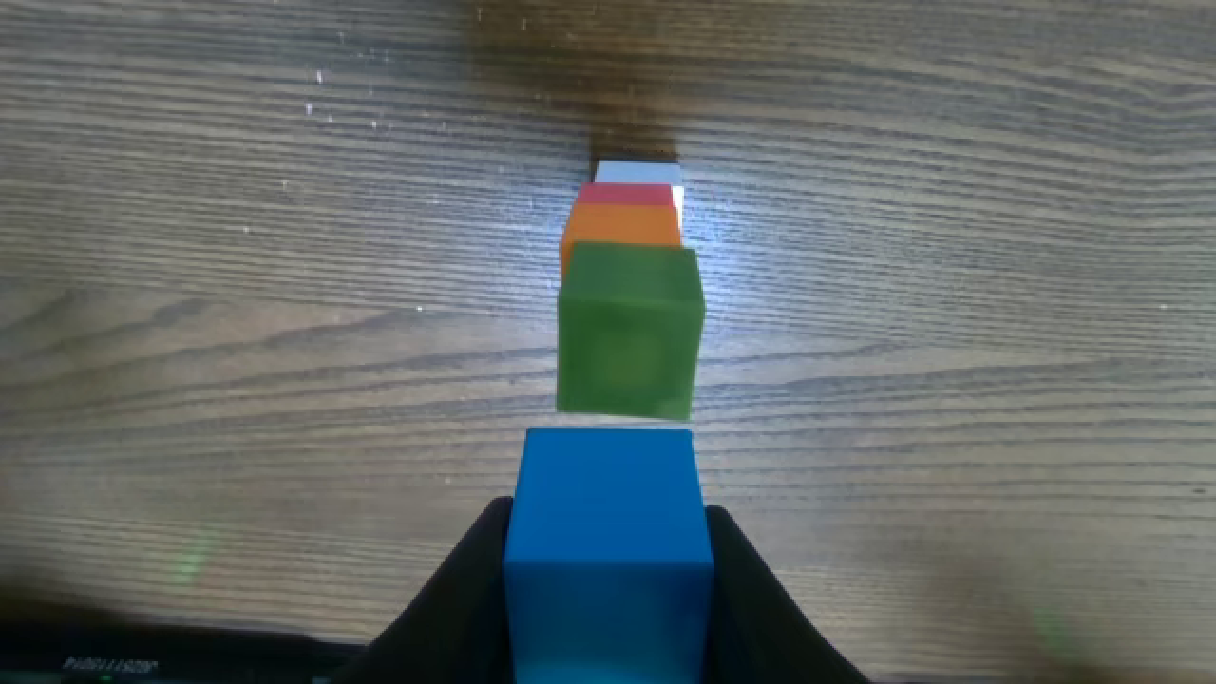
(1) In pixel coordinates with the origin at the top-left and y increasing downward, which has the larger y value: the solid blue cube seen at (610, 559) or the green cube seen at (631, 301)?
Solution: The solid blue cube.
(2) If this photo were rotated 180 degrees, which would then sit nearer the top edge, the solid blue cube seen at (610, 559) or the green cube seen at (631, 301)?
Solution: The solid blue cube.
